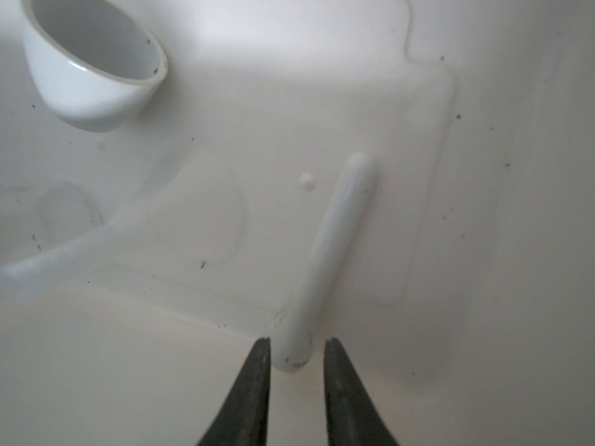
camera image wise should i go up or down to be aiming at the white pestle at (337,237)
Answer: Move up in the image.
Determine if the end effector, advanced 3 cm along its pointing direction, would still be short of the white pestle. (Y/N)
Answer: Y.
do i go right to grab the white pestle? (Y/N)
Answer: Y.
